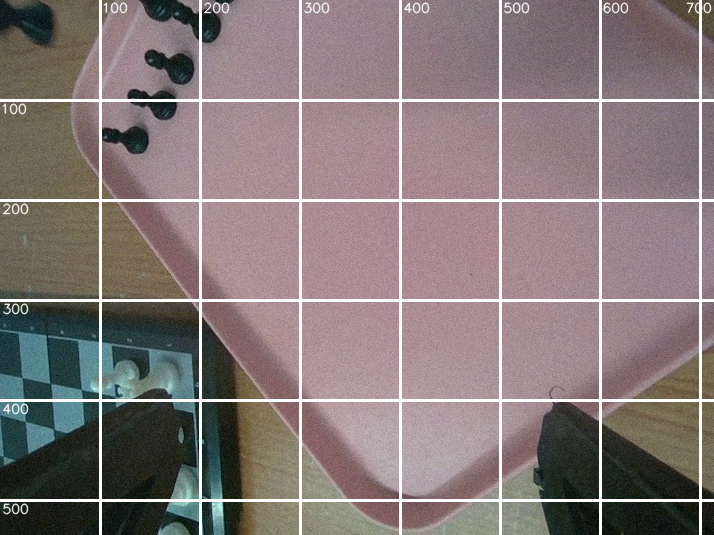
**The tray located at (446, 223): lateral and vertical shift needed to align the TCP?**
The offset is 3.5 centimeters to the right and 0.8 centimeters up.

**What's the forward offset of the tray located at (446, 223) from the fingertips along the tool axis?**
10.3 centimeters from the fingertips.

